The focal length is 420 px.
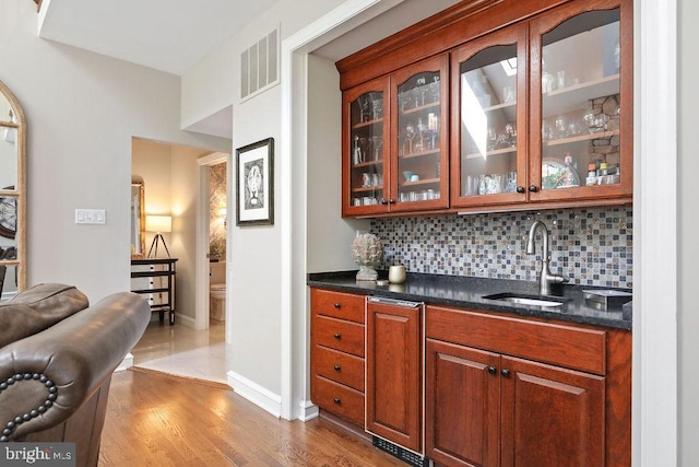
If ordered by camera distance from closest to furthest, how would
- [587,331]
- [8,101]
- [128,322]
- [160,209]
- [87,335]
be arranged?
1. [87,335]
2. [128,322]
3. [587,331]
4. [8,101]
5. [160,209]

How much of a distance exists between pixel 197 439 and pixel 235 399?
63 centimetres

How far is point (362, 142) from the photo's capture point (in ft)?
9.09

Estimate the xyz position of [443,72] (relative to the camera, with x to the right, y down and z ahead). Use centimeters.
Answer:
(51, -87, 225)

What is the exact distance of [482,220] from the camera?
2.46 m

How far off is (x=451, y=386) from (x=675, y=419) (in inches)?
33.9

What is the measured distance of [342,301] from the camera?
2441mm

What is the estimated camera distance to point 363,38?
2.52 metres

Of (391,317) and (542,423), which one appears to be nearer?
(542,423)

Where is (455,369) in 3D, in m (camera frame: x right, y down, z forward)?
(0.48, 0.61, 1.86)

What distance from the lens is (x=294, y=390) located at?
265 centimetres

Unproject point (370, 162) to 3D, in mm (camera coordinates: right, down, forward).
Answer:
(139, -464, 2713)

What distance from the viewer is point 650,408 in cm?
121

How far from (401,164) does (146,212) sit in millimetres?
4193

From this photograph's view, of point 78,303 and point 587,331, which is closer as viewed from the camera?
point 78,303

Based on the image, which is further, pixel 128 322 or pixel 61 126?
pixel 61 126

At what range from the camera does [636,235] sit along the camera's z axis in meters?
1.25

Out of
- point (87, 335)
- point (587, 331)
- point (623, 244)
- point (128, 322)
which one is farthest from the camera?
point (623, 244)

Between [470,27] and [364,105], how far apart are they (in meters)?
0.83

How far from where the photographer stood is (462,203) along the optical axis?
2.18 metres

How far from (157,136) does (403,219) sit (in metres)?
2.53

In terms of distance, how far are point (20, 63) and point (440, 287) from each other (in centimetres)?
355

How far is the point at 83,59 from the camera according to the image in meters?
3.49
